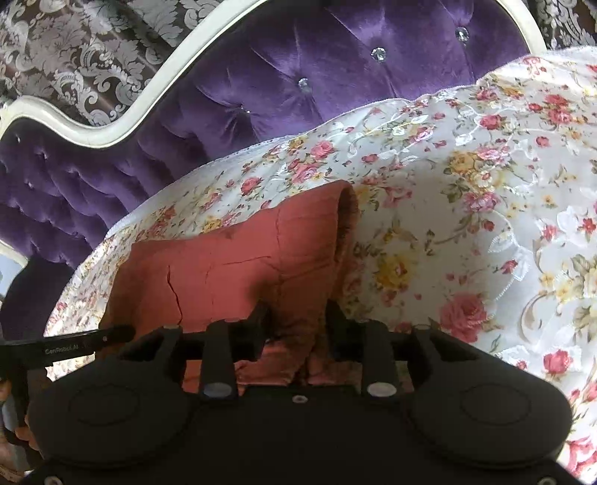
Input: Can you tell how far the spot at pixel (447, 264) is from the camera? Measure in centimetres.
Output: 14.6 cm
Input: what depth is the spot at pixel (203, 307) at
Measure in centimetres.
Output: 17.7 cm
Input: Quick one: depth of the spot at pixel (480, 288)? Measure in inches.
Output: 5.0 in
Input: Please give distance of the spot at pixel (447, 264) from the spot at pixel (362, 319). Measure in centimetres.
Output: 6.0 cm
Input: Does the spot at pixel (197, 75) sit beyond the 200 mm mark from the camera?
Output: Yes
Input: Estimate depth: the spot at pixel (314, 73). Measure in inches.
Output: 11.2 in
